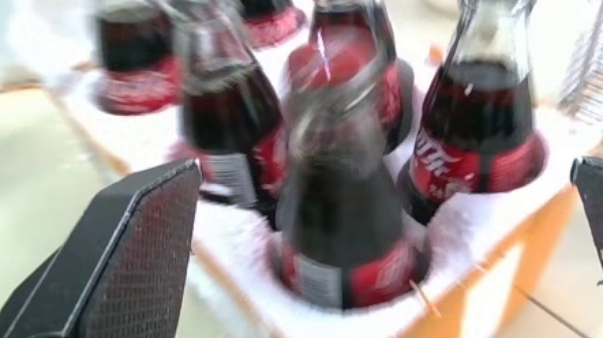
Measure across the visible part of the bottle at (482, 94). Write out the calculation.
True size ≈ 4.2 cm
Edges: (433, 79), (531, 109)
Size in pixels = √((531 - 433)² + (109 - 79)²) = 102 px
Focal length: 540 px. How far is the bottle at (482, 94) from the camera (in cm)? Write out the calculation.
Distance from the camera = focal length · true size / size in pixels = 540 · 4.2 / 102 = 22.2 cm
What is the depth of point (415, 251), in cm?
20.6
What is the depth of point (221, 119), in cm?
22.6
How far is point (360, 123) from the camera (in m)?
0.167
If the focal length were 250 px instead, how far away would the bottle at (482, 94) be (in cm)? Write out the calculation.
Distance from the camera = focal length · true size / size in pixels = 250 · 4.2 / 102 = 10.3 cm
